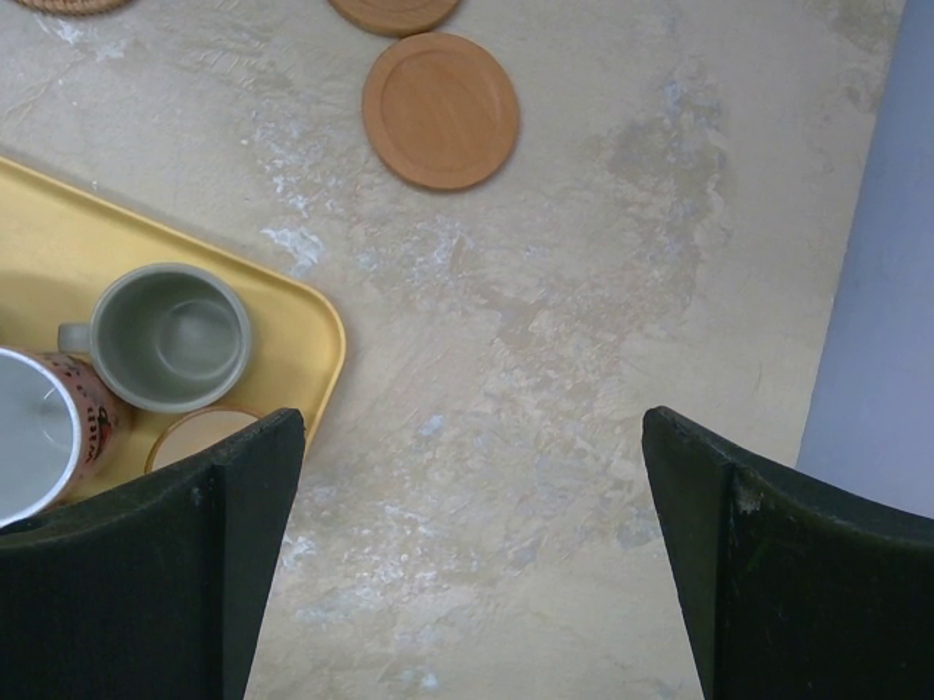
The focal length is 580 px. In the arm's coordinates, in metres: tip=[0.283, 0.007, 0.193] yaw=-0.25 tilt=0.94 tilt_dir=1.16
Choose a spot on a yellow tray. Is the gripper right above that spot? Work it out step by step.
Yellow tray: pixel (69, 241)
Where the gripper would land: (408, 393)
Gap right in the picture ~ -0.173 m
Gap up in the picture ~ 0.080 m
Picture right, in the arm's axes = (cos(yaw), sin(yaw)) = (cos(-0.25), sin(-0.25)) = (0.969, -0.247)
Picture up, in the arm's axes = (-sin(yaw), cos(yaw)) = (0.247, 0.969)
Move = gap right * picture right + gap up * picture up = -0.173 * (0.969, -0.247) + 0.080 * (0.247, 0.969) = (-0.148, 0.120) m
Goal = tip + move = (0.283, 0.007) + (-0.148, 0.120) = (0.135, 0.127) m
Distance to move = sqrt((-0.148)**2 + 0.120**2) = 0.191 m
Lined up (within 0.02 m)? 0.191 >= 0.02, so no
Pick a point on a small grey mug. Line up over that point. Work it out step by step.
Small grey mug: pixel (167, 339)
Where the gripper would land: (408, 393)
Gap right in the picture ~ -0.125 m
Gap up in the picture ~ 0.030 m
Picture right, in the arm's axes = (cos(yaw), sin(yaw)) = (cos(-0.25), sin(-0.25)) = (0.969, -0.247)
Picture up, in the arm's axes = (-sin(yaw), cos(yaw)) = (0.247, 0.969)
Move = gap right * picture right + gap up * picture up = -0.125 * (0.969, -0.247) + 0.030 * (0.247, 0.969) = (-0.114, 0.060) m
Goal = tip + move = (0.283, 0.007) + (-0.114, 0.060) = (0.169, 0.067) m
Distance to move = sqrt((-0.114)**2 + 0.060**2) = 0.129 m
Lined up already (within 0.02 m)? 0.129 >= 0.02, so no
